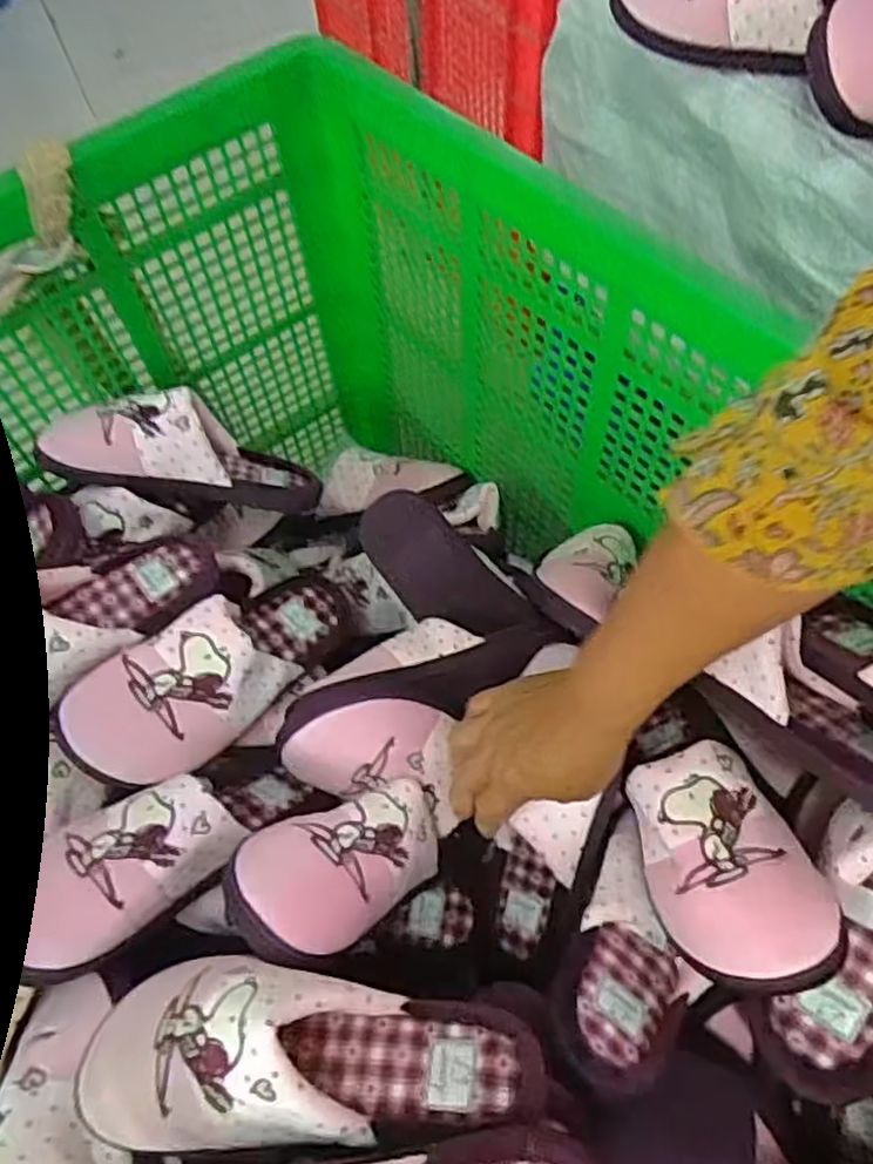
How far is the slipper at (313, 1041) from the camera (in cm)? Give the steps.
Edges: (77, 1074), (545, 1062)
True size parallel to the image plane ≈ 24.5 cm
Size in pixels = √((545 - 77)² + (1074 - 1062)²) = 468 px
Focal length ≈ 780 px
Depth = focal length · true size / size in pixels = 780 · 24.5 / 468 = 40.8 cm
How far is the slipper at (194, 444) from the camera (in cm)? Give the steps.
Edges: (45, 428), (322, 491)
True size parallel to the image plane ≈ 25.8 cm
Size in pixels = √((322 - 45)² + (491 - 428)²) = 284 px
Depth = focal length · true size / size in pixels = 780 · 25.8 / 284 = 70.9 cm
